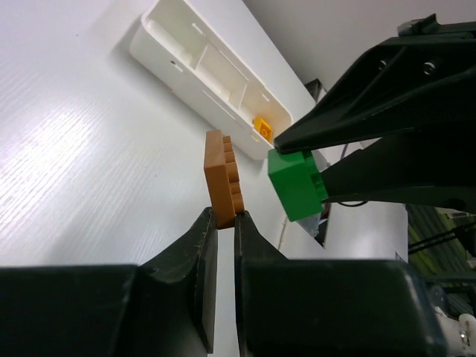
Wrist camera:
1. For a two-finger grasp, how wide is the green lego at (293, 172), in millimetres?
About 24 millimetres across.
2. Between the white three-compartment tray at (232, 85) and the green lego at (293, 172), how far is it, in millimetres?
Around 376 millimetres.
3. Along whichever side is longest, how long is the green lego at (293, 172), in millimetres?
34 millimetres end to end.
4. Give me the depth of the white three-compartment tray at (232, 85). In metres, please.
It's about 0.486 metres away.
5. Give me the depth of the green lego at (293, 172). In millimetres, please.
145 millimetres or so.
